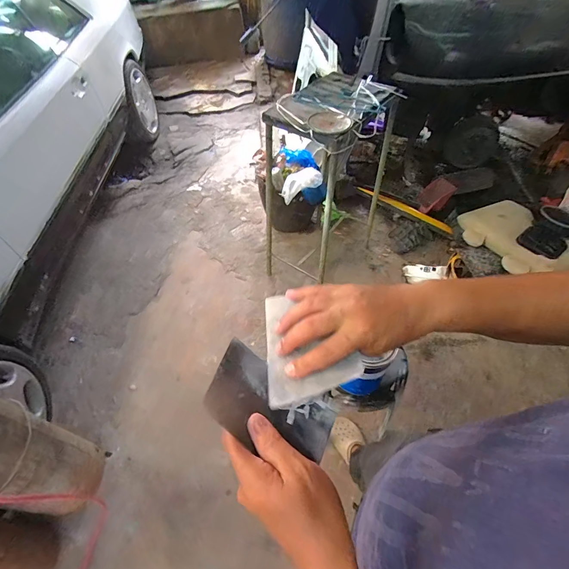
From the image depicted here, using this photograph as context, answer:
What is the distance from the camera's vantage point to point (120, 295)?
1974 millimetres

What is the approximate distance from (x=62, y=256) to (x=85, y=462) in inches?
46.22

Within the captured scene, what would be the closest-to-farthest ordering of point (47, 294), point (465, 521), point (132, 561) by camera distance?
point (465, 521)
point (132, 561)
point (47, 294)

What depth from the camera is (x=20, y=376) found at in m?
1.309

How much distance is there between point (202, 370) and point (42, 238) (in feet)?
3.806

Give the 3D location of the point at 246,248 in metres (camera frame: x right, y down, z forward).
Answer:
(-0.243, -0.230, 2.130)

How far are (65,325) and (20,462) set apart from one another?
94.1 centimetres

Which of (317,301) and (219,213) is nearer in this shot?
(317,301)

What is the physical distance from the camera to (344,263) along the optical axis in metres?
2.080

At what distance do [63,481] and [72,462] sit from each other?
5.9cm

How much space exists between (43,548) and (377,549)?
138.1cm

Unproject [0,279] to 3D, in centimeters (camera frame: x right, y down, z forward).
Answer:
(-114.1, -1.8, 133.8)

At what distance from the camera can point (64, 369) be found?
5.448ft

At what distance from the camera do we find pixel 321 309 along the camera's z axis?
0.356 metres

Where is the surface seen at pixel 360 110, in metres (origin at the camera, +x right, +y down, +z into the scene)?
(0.278, -0.633, 1.213)

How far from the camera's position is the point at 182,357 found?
172.1 cm

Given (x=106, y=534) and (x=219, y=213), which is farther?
(x=219, y=213)

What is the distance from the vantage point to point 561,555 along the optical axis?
21.0cm

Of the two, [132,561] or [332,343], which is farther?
[132,561]

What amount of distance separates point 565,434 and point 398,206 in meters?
2.093

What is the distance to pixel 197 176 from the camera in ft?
8.891

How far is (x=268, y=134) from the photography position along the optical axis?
4.649ft

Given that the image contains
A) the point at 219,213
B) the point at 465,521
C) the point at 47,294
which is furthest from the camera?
the point at 219,213
